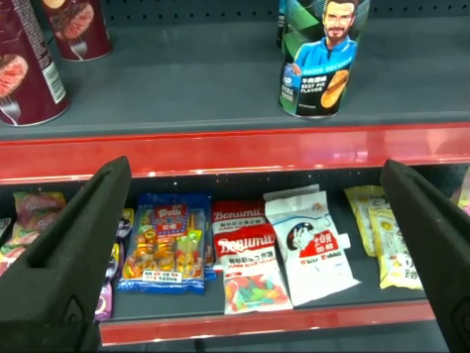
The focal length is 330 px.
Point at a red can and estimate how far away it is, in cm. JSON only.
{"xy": [76, 18], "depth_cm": 38.7}
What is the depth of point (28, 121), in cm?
30.7
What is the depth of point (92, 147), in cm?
29.7
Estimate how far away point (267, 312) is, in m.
0.59
